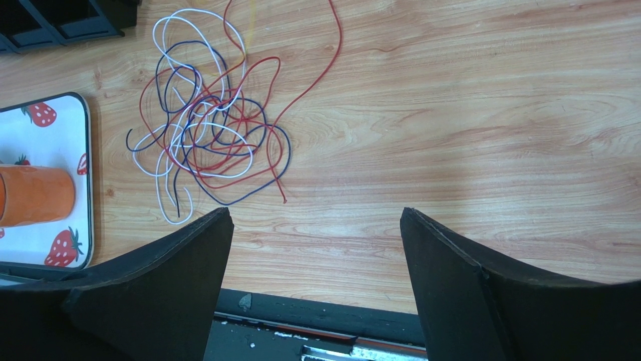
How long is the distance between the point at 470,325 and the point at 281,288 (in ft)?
0.962

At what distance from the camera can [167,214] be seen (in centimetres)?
42.0

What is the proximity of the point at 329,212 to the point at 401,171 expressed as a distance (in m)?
0.083

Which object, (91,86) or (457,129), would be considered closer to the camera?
(457,129)

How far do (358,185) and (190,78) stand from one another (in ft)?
0.834

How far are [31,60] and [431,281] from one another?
28.27 inches

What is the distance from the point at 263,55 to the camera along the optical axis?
0.361m

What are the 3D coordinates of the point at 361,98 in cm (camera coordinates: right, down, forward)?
(4.5, -7.9, 31.6)

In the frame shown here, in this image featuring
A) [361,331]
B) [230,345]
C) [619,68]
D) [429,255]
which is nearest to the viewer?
[429,255]

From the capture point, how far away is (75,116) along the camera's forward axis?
0.488 m

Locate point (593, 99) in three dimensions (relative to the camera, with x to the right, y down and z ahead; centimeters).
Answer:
(21.2, -6.1, 24.4)

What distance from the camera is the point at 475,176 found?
276 millimetres

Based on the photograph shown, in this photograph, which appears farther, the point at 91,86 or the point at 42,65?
the point at 42,65

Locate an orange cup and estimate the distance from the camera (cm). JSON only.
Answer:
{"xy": [33, 195], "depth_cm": 43.9}

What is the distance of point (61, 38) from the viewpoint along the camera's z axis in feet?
1.477

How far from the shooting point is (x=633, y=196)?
0.235 m

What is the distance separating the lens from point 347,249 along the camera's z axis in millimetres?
322

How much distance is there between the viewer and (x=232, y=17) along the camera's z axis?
37.7 cm
